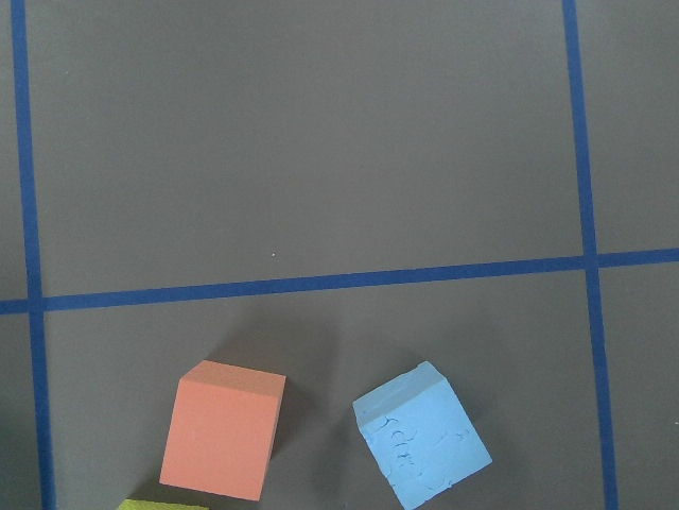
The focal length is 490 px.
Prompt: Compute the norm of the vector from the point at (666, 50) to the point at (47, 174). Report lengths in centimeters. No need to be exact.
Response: 46

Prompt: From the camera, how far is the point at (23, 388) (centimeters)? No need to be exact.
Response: 34

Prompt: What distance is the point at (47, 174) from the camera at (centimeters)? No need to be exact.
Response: 35

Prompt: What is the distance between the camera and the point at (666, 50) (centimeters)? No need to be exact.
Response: 37

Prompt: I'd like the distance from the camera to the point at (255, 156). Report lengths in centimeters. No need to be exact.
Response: 35

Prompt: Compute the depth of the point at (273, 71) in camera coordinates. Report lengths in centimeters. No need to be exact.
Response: 35

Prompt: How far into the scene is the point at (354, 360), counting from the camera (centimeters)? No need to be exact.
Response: 35

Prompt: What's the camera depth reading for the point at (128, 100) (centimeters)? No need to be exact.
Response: 35

